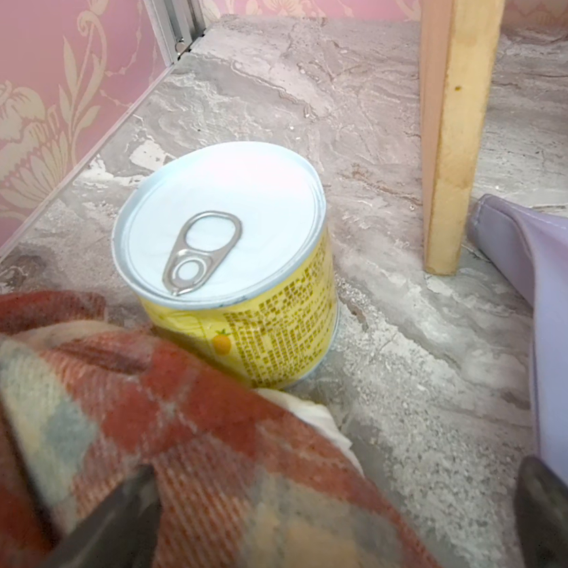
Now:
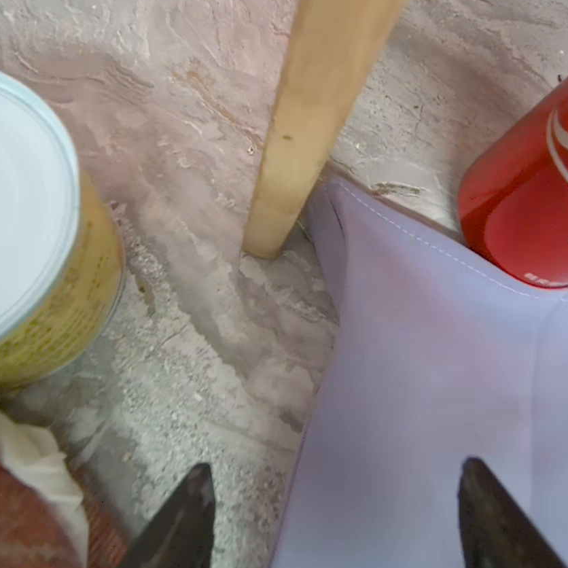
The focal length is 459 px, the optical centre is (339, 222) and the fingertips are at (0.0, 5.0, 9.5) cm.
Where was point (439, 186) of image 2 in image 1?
out of view
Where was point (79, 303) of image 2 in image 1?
[324, 286]
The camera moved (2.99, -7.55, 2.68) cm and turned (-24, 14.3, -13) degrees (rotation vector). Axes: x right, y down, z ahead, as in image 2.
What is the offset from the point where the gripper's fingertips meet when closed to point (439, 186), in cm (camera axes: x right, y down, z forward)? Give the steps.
Match in image 1: out of view, so can't triangulate
Estimated depth ≈ 21.8 cm
Right of the camera = (x − centre x) × depth / focal length = (439 − 339) × 21.8 / 459 = 4.7 cm
Down from the camera = (y − centre y) × depth / focal length = (186 − 222) × 21.8 / 459 = -1.7 cm
Offset = (right, down, depth) − fingertips = (4.7, -1.7, 21.8) − (0.0, 5.0, 9.5) = (4.7, -6.7, 12.3) cm
Between the fingers? no
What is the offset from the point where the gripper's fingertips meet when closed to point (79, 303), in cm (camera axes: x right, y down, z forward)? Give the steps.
Match in image 1: (324, 286)
Lens distortion: small
Without the rotation = (324, 286) rotated by (24, -14.3, 13) degrees = (210, 69)
Disparity in y = 69 − 303 = -234 px
Pixels from centre = 69 − 222 = -153 px
Depth = (focal length × move down − pixels from centre × move ahead) / disparity = (459 × (-7.55) − (-153) × 2.68) / (-234) = (-3465.45 − (-410.04)) / (-234) = -3055.41 / (-234) = 13.1 cm
Right of the camera = (x − centre x) × depth / focal length = (79 − 339) × 13.1 / 459 = -7.4 cm
Down from the camera = (y − centre y) × depth / focal length = (303 − 222) × 13.1 / 459 = 2.3 cm
Offset = (right, down, depth) − fingertips = (-7.4, 2.3, 13.1) − (0.0, 5.0, 9.5) = (-7.4, -2.7, 3.6) cm
Between the fingers? no
